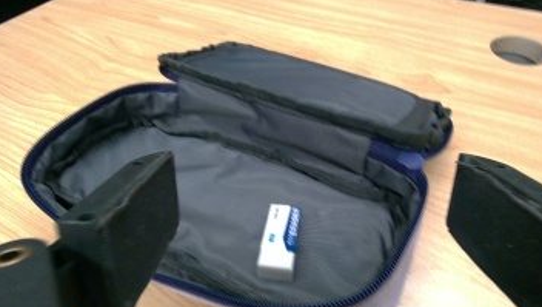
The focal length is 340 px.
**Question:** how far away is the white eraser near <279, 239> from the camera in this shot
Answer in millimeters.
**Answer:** 185 millimeters.

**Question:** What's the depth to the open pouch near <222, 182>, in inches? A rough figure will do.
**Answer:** 9 inches.

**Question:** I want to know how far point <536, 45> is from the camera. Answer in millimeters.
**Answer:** 306 millimeters.

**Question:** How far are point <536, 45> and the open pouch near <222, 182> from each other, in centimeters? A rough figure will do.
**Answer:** 32 centimeters.

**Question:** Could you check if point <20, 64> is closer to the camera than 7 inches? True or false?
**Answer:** False.

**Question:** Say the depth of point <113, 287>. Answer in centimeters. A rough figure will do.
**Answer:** 6 centimeters.

